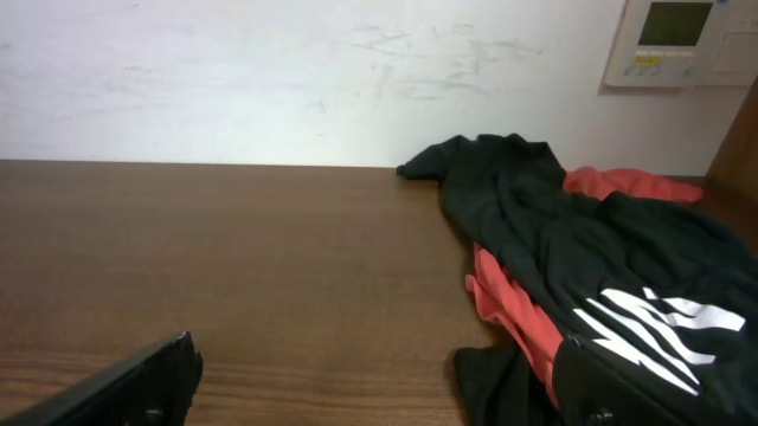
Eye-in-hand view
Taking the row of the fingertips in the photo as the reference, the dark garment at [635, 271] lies above it.
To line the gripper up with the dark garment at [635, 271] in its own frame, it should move 23.3 cm right and 12.0 cm down.
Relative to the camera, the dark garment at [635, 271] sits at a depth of 34.3 cm.
